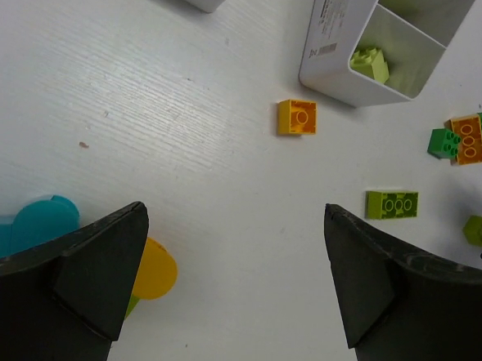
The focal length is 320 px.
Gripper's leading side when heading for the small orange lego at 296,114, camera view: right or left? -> Right
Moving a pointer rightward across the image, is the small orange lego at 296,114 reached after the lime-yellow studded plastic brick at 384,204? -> No
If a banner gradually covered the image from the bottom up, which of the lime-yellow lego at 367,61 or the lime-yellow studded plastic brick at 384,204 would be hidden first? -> The lime-yellow studded plastic brick
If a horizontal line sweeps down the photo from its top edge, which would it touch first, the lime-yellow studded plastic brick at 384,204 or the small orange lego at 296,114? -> The small orange lego
